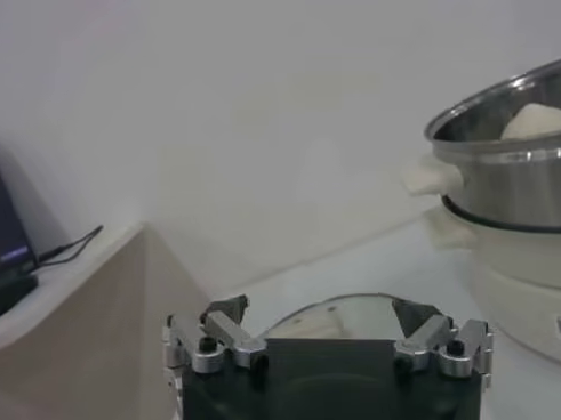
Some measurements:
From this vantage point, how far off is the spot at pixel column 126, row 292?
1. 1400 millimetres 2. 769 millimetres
2. 769 millimetres

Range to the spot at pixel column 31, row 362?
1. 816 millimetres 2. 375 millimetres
1. 816 millimetres

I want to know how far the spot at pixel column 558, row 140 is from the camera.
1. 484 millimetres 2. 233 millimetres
2. 233 millimetres

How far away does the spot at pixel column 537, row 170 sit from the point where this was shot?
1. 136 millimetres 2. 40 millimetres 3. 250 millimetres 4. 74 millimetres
3. 250 millimetres

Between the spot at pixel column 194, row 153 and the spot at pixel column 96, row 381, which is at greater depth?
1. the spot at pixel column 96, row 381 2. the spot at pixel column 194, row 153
1. the spot at pixel column 96, row 381

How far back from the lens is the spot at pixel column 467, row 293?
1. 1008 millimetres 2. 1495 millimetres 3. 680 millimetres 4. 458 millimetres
4. 458 millimetres

